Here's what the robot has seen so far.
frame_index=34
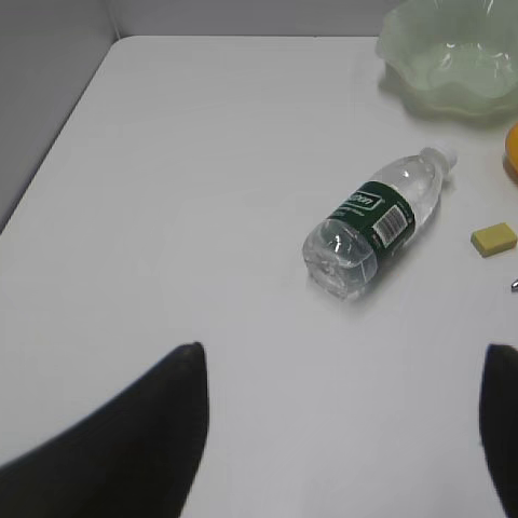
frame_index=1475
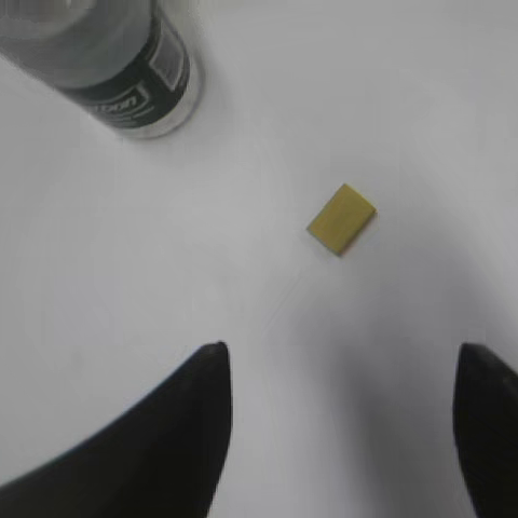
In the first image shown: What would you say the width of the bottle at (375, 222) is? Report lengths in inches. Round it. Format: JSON {"value_in": 2}
